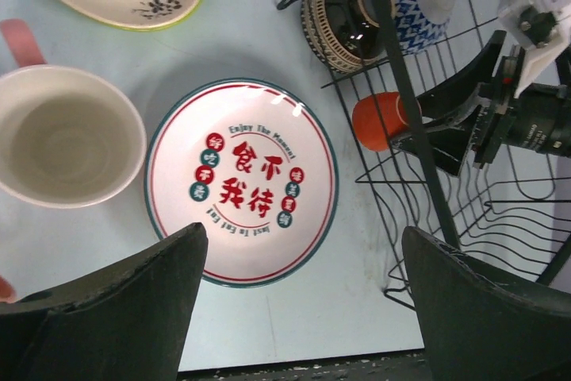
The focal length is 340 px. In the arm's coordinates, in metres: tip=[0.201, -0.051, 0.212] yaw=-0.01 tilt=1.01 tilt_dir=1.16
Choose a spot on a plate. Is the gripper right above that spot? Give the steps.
Plate: pixel (242, 166)
Going straight down, the gripper lands at: (192, 213)
Error right in the image ≈ 0.050 m
Error up in the image ≈ 0.045 m
Image right, in the arm's axes = (cos(yaw), sin(yaw)) = (cos(-0.01), sin(-0.01)) = (1.000, -0.010)
Image up, in the arm's axes = (-sin(yaw), cos(yaw)) = (0.010, 1.000)
Move = error right × image right + error up × image up = 0.050 × (1.000, -0.010) + 0.045 × (0.010, 1.000) = (0.050, 0.044) m
Target = tip + move = (0.201, -0.051) + (0.050, 0.044) = (0.251, -0.007) m
Length of the move = √(0.050² + 0.044²) = 0.067 m
Lined up (within 0.02 m)? 0.067 ≥ 0.02, so no
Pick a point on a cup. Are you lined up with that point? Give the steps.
Cup: pixel (58, 131)
Going straight down, the gripper lands at: (192, 213)
Error right in the image ≈ -0.101 m
Error up in the image ≈ 0.066 m
Image right, in the arm's axes = (cos(yaw), sin(yaw)) = (cos(-0.01), sin(-0.01)) = (1.000, -0.010)
Image up, in the arm's axes = (-sin(yaw), cos(yaw)) = (0.010, 1.000)
Move = error right × image right + error up × image up = -0.101 × (1.000, -0.010) + 0.066 × (0.010, 1.000) = (-0.100, 0.067) m
Target = tip + move = (0.201, -0.051) + (-0.100, 0.067) = (0.101, 0.016) m
Length of the move = √((-0.100)² + 0.067²) = 0.120 m
Lined up (within 0.02 m)? 0.120 ≥ 0.02, so no
